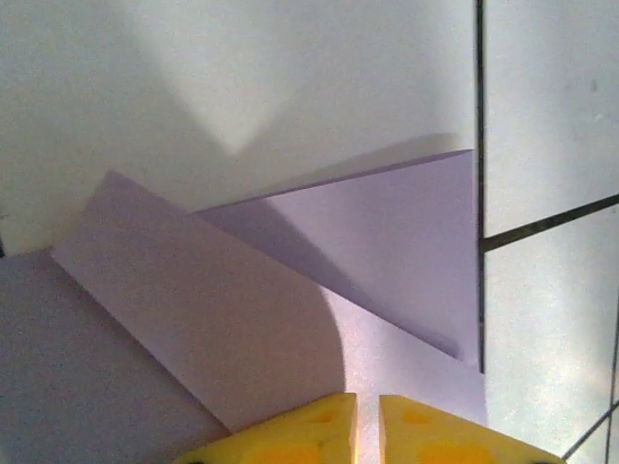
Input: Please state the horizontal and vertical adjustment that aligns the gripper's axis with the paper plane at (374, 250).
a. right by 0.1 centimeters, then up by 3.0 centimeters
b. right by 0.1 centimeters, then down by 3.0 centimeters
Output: a.
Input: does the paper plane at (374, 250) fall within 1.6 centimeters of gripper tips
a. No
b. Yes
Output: a.
